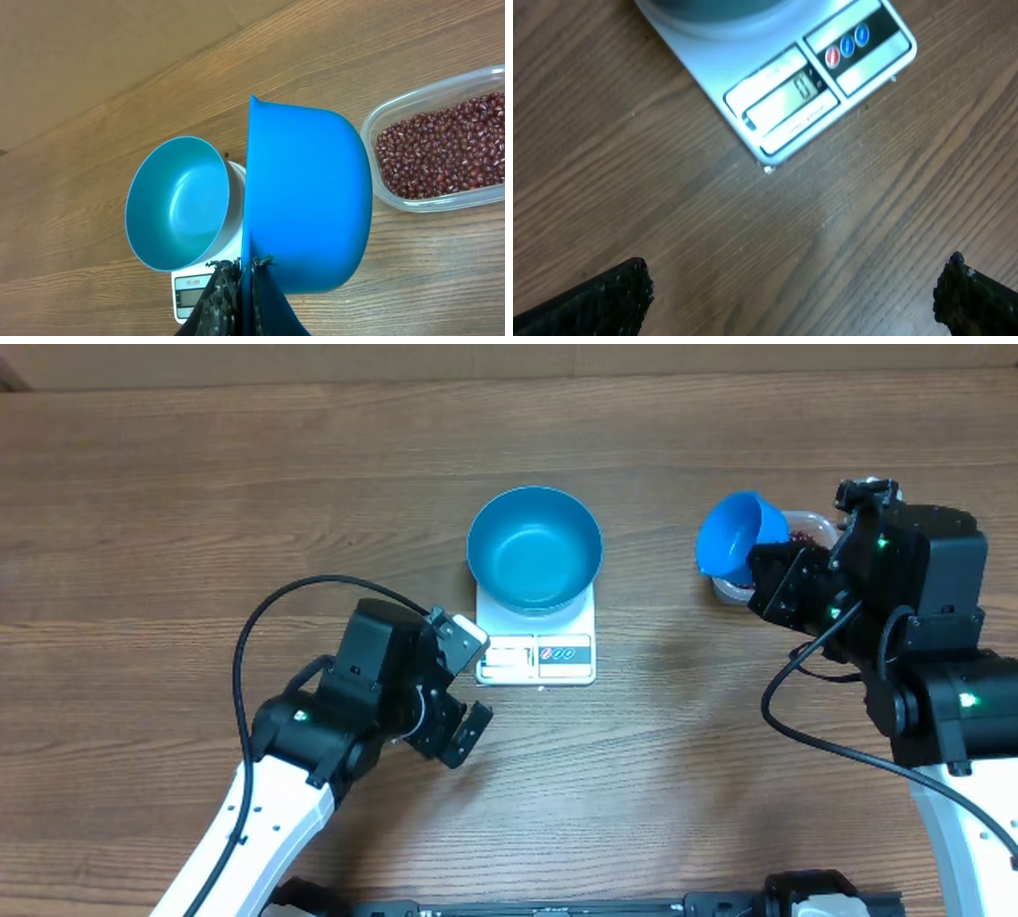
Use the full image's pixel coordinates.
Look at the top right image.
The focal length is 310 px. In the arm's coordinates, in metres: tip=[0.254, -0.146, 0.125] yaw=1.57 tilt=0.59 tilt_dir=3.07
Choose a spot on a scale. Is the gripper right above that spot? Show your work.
Scale: pixel (809, 84)
Going straight down, the gripper lands at: (790, 237)
Offset right in the picture ~ 0.012 m
Offset up in the picture ~ 0.111 m
Picture right, in the arm's axes = (cos(yaw), sin(yaw)) = (cos(1.57), sin(1.57)) = (0.001, 1.000)
Picture up, in the arm's axes = (-sin(yaw), cos(yaw)) = (-1.000, 0.001)
Move = offset right * picture right + offset up * picture up = 0.012 * (0.001, 1.000) + 0.111 * (-1.000, 0.001) = (-0.111, 0.012) m
Target = tip + move = (0.254, -0.146) + (-0.111, 0.012) = (0.143, -0.134) m
Distance to move = sqrt((-0.111)**2 + 0.012**2) = 0.112 m
Lined up (within 0.02 m)? 0.112 >= 0.02, so no
